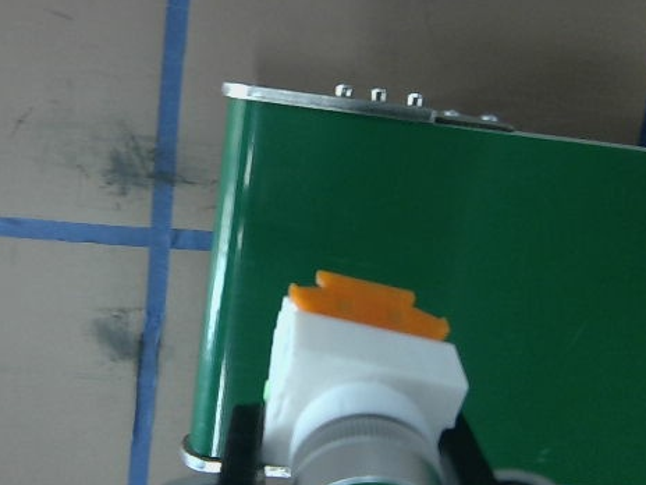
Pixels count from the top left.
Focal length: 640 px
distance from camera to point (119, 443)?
34.8 cm
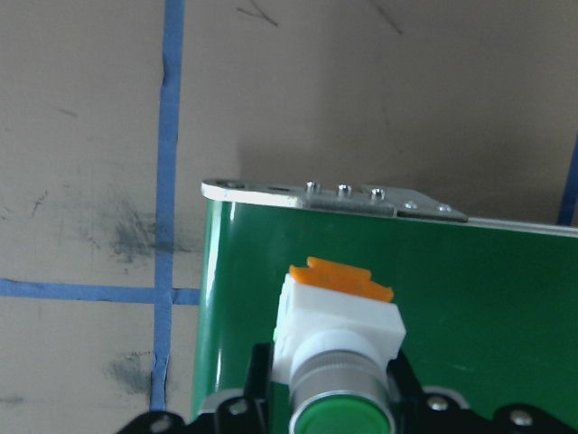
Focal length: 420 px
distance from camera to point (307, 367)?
12.7 cm
